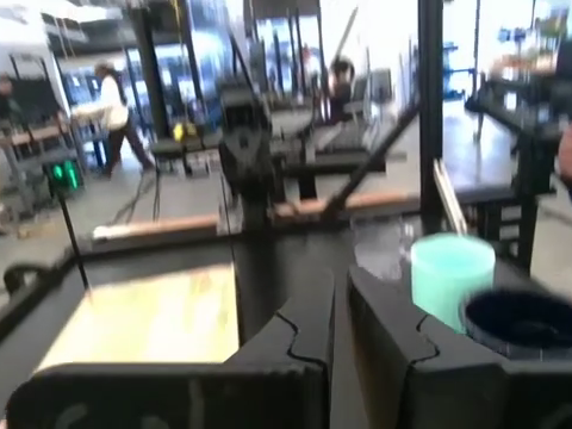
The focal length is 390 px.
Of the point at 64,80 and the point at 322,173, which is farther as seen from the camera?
the point at 64,80

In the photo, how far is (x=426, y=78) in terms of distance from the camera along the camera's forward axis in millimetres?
718

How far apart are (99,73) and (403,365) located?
485.4 centimetres

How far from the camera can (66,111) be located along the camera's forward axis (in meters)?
4.214

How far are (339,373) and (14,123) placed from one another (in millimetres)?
4463

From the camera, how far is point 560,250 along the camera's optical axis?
2.065m

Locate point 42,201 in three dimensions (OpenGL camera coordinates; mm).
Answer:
(-2479, 126, -4025)

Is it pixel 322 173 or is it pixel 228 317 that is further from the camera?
pixel 322 173

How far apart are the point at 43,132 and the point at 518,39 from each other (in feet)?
15.845

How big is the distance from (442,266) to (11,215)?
4319 mm

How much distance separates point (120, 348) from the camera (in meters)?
0.411

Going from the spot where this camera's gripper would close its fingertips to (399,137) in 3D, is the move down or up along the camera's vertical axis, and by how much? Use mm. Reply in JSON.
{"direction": "up", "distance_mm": 177}

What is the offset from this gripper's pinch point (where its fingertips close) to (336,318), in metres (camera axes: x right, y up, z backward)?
(0.049, -0.113, -0.378)

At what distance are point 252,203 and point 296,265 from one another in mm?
190

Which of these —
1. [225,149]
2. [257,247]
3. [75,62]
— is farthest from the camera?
[75,62]

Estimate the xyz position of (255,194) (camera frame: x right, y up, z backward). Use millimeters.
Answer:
(-60, 39, -774)

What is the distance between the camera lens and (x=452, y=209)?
716 mm

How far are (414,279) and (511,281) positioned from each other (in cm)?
18.9

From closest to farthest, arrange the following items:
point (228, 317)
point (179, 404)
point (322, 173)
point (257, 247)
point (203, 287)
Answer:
point (179, 404), point (228, 317), point (203, 287), point (257, 247), point (322, 173)

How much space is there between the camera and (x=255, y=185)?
2.511 feet

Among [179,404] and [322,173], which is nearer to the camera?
[179,404]

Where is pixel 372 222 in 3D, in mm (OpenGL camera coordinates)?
(176, -16, -779)

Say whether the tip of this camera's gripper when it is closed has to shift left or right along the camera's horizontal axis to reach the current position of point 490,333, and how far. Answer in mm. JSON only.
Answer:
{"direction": "right", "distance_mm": 176}

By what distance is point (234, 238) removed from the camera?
2.545 ft

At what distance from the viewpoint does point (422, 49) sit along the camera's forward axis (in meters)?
0.704

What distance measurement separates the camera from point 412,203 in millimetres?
817

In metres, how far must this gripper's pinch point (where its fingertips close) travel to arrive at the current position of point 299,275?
0.504
